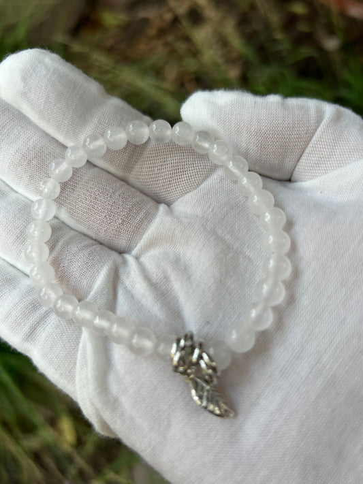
### Depth to the translucent white bead seen at 270,291, please. Measure in cm. Number only.
16.9

### What's the distance to the spot at pixel 11,309 from the camera position? Measure in cm. Number only.
17.7

### the depth at the white bead bracelet seen at 123,326? Measure in cm. Number only.
16.7

### What's the distance to the silver charm from the camera position? Measure in cm. Number only.
16.4

### For this image, is the spot at pixel 282,229 less than 10 cm away from the camera?
no

